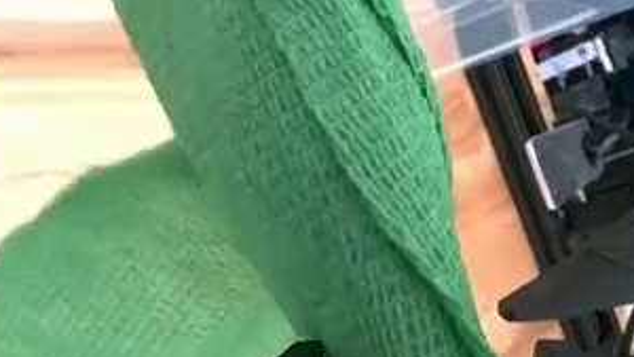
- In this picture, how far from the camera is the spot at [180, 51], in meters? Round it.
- approximately 0.10 meters
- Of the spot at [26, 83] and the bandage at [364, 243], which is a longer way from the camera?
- the spot at [26, 83]
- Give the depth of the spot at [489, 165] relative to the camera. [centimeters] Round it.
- approximately 46 centimeters
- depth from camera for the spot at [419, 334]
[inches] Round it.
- approximately 4 inches
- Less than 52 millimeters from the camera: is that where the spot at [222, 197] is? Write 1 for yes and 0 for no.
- 0
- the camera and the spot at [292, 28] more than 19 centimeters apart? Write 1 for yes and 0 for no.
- 0
